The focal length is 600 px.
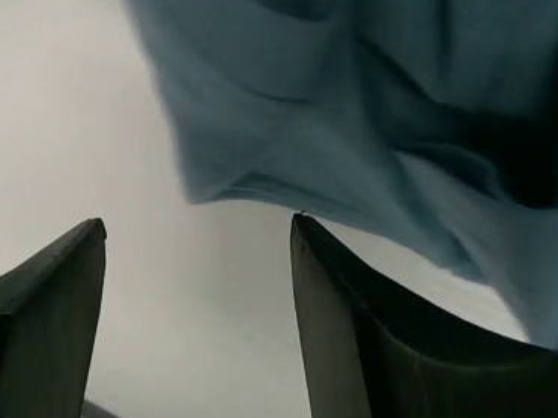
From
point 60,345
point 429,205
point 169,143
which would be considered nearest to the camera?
point 60,345

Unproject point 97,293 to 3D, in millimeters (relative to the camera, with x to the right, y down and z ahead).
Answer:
(-44, 20, 142)

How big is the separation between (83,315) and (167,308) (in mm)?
138

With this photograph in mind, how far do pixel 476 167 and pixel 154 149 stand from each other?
0.119 m

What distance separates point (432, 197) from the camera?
0.171 metres

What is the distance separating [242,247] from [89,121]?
0.258ft

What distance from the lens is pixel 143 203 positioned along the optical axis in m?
0.239

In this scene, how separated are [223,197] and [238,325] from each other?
0.062 meters

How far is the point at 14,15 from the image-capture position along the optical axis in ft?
0.714

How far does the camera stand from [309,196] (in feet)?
0.663

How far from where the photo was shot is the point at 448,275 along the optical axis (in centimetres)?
20.2

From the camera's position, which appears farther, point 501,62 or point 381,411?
point 501,62

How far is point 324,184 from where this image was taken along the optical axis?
19.4cm

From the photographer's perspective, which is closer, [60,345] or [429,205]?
[60,345]

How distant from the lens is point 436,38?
15.4 cm

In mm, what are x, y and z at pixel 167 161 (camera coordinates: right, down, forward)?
(-43, -18, 224)

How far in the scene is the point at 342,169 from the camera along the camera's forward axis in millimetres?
184

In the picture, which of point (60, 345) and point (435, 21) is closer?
point (60, 345)

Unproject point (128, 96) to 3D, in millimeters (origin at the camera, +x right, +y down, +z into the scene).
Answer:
(-56, -42, 217)

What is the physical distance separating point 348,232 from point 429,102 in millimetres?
60

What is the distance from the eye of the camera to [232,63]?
16.6 centimetres

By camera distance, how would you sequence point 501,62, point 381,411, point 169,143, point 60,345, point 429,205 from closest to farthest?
point 381,411
point 60,345
point 501,62
point 429,205
point 169,143

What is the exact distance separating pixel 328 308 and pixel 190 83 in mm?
93
